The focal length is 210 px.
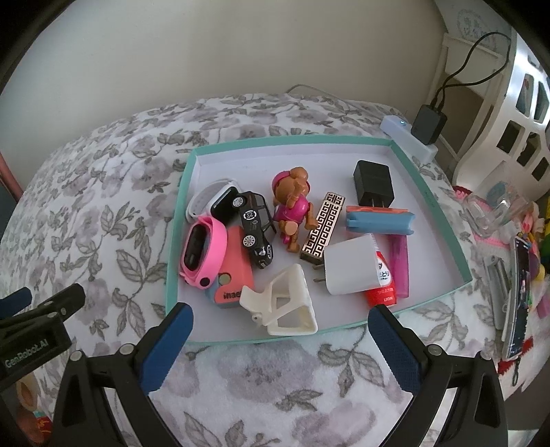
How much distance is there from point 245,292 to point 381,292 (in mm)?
111

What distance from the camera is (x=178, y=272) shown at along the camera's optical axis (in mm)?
173

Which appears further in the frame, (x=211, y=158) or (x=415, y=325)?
(x=211, y=158)

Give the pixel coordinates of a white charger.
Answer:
(351,268)

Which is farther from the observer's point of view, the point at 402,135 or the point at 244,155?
the point at 402,135

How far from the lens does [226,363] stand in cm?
15.1

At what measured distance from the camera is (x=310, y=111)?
1.143ft

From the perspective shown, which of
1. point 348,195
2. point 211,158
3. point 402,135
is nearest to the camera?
point 348,195

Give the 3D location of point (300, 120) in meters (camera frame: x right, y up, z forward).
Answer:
(0.039, 0.213, 0.326)

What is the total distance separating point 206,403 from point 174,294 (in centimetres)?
9.8

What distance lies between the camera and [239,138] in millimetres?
297

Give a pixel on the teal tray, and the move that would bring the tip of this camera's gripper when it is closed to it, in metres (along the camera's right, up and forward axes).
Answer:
(429,196), offset (0.188, 0.095, 0.083)

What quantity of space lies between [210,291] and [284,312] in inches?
2.69

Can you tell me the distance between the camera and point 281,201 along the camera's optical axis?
203 millimetres

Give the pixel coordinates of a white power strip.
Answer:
(408, 137)

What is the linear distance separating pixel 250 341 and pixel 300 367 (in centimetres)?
5.2

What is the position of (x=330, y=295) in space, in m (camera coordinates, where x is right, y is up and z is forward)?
(0.045, -0.047, 0.179)

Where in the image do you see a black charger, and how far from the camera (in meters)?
(373,184), 0.210 meters

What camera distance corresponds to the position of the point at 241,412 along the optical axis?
5.07 inches

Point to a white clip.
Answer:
(286, 302)

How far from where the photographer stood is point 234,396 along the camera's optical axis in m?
0.14

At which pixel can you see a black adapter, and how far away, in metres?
[428,123], 0.240 metres

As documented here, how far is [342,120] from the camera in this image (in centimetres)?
33.5
